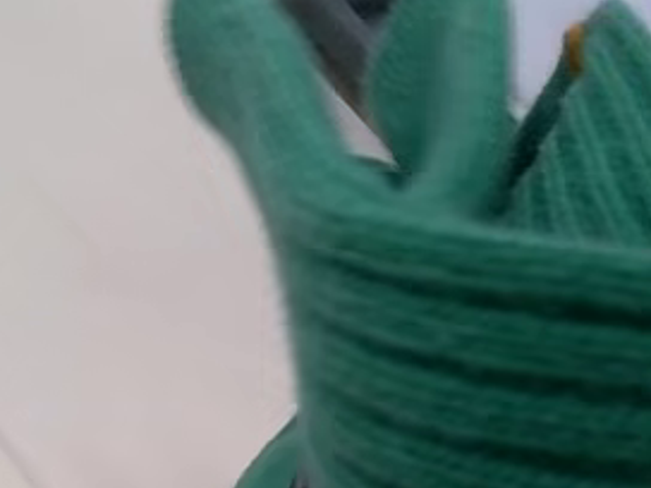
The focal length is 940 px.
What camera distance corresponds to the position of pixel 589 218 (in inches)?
2.35

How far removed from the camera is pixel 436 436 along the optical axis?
5.2cm

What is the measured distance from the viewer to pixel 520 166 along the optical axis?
0.214 feet

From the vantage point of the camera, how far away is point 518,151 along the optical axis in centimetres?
6.6

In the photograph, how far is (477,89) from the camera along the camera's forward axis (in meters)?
0.067

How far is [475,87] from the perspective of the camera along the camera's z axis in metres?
0.068

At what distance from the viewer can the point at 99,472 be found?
28.7 cm

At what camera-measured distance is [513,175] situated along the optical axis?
0.211 feet

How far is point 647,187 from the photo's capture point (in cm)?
6.0
